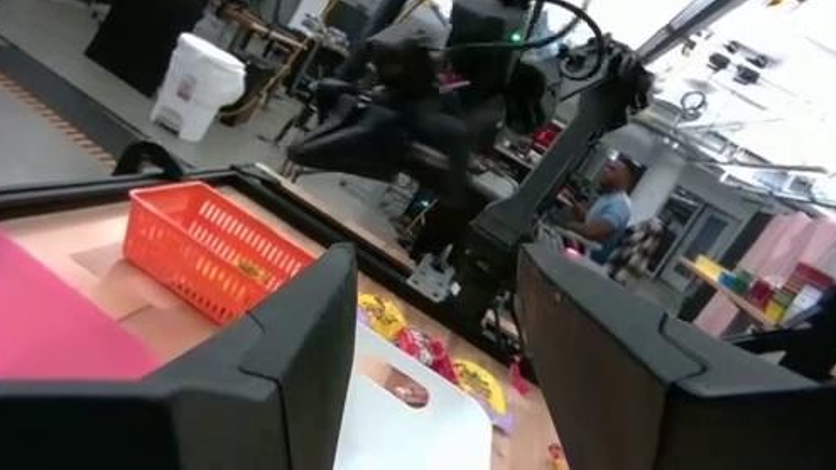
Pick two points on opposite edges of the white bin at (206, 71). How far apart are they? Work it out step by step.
True size ≈ 45.9 cm
Edges: (163, 77), (228, 103)
Size in pixels = √((228 - 163)² + (103 - 77)²) = 70 px
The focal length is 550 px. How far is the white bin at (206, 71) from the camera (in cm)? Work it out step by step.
Distance = focal length × true size / size in pixels = 550 × 45.9 / 70 = 360.6 cm
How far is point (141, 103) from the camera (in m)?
3.863
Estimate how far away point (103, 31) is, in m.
4.041
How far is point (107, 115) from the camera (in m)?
3.333
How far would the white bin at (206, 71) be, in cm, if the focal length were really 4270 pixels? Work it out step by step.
Distance = focal length × true size / size in pixels = 4270 × 45.9 / 70 = 2799.9 cm
